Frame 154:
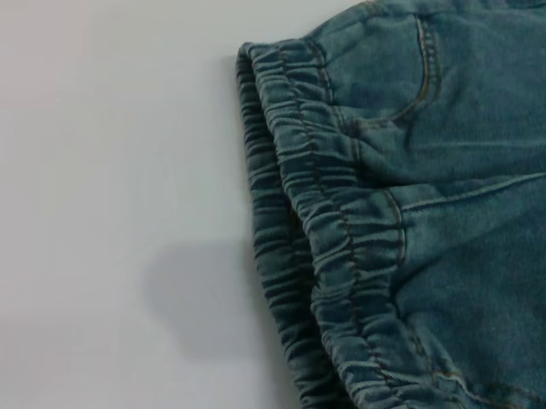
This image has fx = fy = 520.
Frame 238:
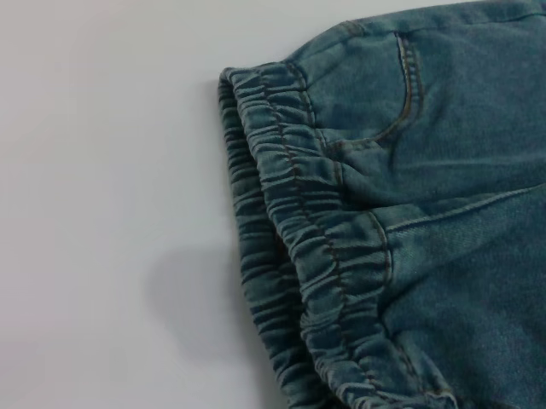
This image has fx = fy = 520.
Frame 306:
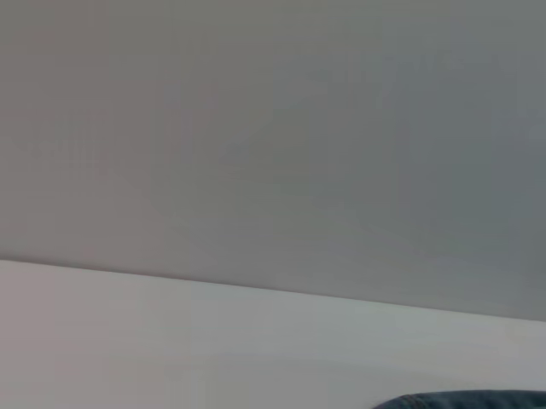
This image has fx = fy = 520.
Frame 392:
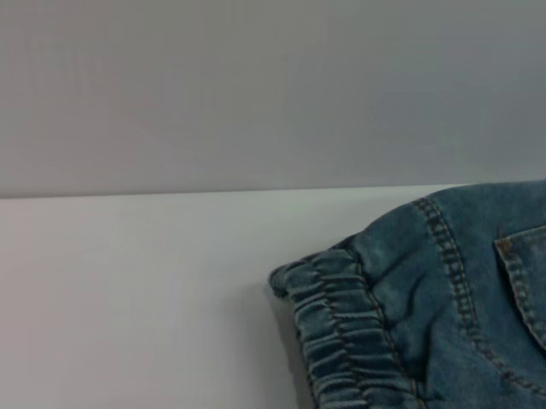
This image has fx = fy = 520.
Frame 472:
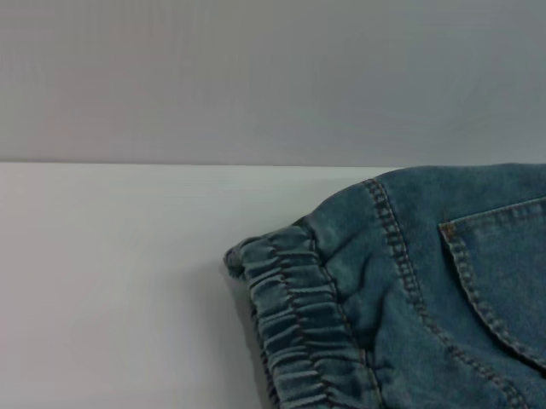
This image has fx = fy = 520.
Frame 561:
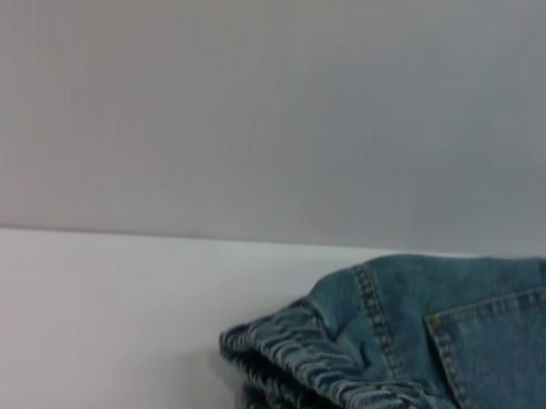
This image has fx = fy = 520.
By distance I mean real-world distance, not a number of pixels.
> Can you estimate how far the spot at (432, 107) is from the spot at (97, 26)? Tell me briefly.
8.2 inches or so.
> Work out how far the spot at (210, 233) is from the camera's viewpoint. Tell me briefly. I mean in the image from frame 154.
9.2 inches from the camera.
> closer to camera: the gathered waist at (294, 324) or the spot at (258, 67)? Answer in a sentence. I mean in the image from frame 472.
The gathered waist at (294, 324) is closer to the camera.
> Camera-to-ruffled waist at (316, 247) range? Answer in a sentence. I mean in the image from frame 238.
The camera is 8.6 inches from the ruffled waist at (316, 247).
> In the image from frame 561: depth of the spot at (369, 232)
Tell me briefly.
Maybe 15.8 inches.
